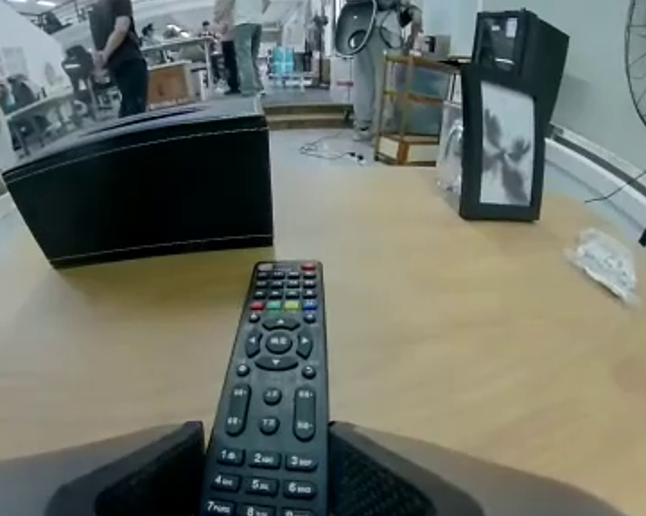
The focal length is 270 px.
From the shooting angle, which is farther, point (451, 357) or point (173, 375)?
point (451, 357)

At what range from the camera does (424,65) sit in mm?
1604

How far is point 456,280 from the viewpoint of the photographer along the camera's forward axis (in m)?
0.157

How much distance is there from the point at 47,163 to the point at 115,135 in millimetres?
59

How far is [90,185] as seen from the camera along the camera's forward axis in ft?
0.458

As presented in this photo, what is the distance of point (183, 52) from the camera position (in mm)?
2932

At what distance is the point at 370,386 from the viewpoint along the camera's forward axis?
0.101m

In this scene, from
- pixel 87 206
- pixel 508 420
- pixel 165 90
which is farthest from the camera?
pixel 165 90

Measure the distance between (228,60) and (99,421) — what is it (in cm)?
498.7

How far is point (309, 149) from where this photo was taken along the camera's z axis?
196.4 cm

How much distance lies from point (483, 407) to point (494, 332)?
4.4 cm

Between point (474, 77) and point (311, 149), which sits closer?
point (474, 77)

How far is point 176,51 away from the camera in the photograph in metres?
2.862

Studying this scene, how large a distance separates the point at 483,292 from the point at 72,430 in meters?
0.226

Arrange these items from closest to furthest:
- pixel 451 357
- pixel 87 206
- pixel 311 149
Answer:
pixel 451 357 → pixel 87 206 → pixel 311 149

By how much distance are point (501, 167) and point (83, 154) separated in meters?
0.353

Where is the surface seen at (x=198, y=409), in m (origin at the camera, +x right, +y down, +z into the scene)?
(-0.046, 0.058, 0.085)

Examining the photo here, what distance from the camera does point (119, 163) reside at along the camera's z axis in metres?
0.140

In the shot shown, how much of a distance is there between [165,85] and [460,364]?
335.3 cm

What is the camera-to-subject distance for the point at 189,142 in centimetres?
14.8

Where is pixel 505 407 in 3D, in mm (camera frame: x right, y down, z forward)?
(80, 60, 96)

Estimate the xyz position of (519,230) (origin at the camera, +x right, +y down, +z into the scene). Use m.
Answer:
(0.176, -0.028, 0.224)

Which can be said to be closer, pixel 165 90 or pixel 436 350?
pixel 436 350
